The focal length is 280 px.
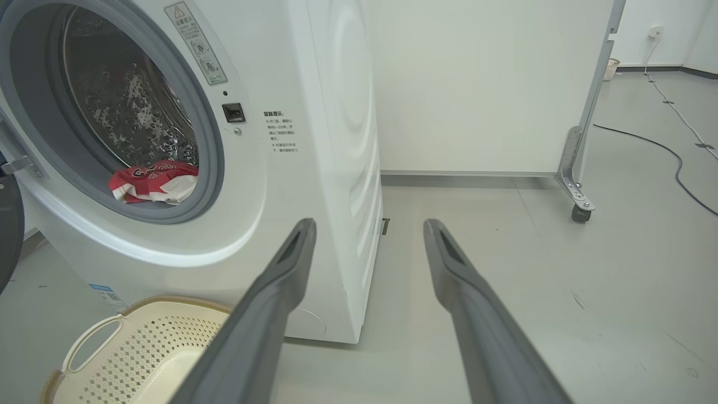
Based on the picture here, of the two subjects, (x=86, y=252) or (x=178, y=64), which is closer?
(x=178, y=64)

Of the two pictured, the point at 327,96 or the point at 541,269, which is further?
the point at 541,269

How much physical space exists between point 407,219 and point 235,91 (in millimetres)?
648

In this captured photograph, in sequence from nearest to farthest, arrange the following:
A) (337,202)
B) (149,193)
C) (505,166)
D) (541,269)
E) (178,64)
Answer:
(178,64) < (337,202) < (149,193) < (541,269) < (505,166)

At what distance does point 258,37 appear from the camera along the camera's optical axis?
0.793 ft

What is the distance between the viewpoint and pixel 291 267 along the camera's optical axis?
85 mm

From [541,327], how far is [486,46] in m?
0.646

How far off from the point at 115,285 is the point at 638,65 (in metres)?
3.477

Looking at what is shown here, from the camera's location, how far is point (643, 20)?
6.345 ft

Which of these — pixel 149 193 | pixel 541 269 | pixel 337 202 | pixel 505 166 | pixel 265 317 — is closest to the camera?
pixel 265 317

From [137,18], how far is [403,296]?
1.975 feet

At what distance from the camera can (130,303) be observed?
0.573 metres

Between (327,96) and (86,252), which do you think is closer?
(327,96)

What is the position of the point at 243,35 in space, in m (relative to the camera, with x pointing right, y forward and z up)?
(-0.102, 0.242, 0.167)

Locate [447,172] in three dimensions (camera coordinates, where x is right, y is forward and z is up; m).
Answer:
(0.296, 0.912, 0.166)

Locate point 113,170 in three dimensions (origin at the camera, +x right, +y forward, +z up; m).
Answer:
(-0.424, 0.466, 0.090)

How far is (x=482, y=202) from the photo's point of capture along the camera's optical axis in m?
0.888

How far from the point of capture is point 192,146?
0.537 m

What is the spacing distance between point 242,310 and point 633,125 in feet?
6.135

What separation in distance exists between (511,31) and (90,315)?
4.081ft

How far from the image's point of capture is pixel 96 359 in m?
0.442

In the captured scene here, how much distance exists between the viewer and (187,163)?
504mm

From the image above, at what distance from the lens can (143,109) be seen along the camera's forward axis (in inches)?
20.11
